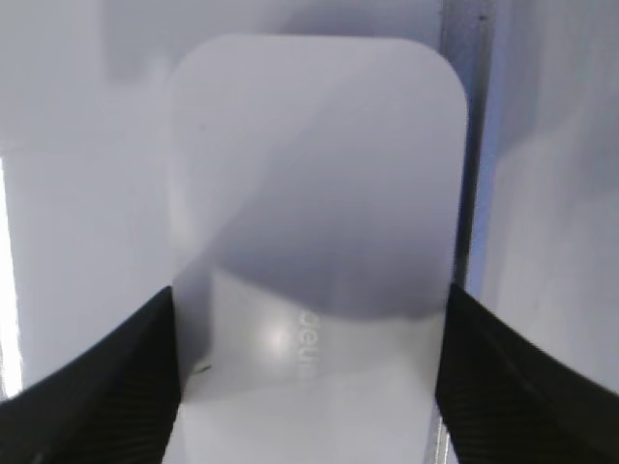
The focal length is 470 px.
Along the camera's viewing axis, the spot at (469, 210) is 15 cm out.
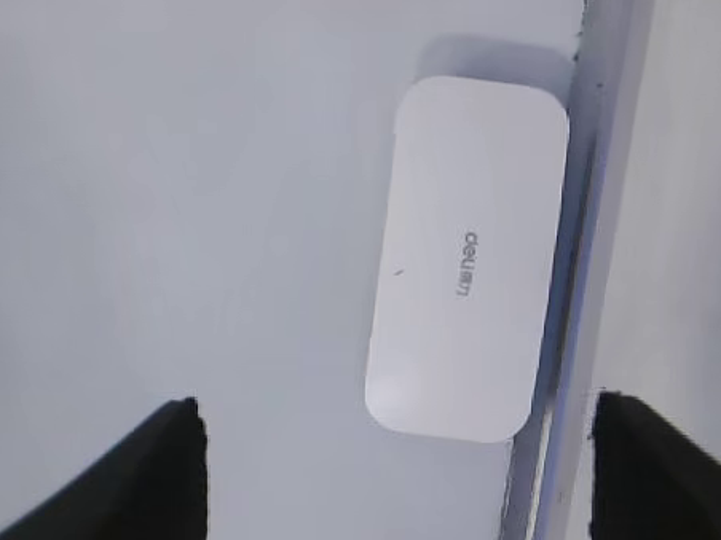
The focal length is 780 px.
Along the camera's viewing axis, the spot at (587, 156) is 31 cm out.
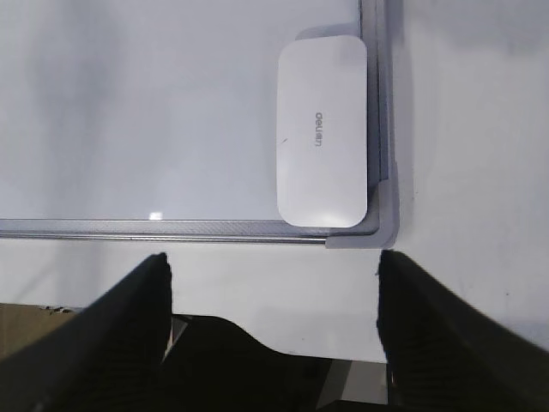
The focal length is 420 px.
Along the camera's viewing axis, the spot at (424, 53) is 31 cm out.
